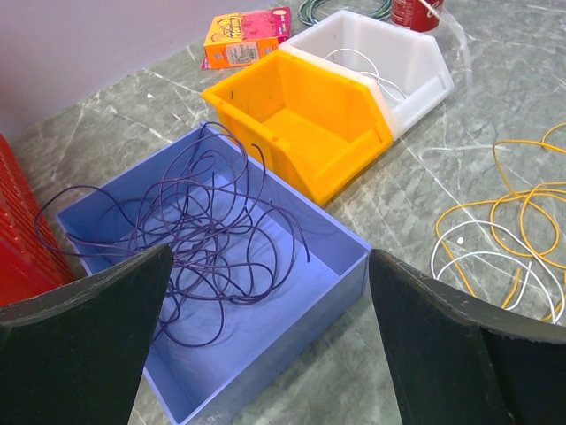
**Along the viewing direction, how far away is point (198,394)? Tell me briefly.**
About 266 mm.

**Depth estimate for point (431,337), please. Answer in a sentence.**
I'd say 88 mm.

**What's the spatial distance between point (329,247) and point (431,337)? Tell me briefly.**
About 205 mm, straight-line.

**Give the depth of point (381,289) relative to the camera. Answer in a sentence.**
Its depth is about 130 mm.

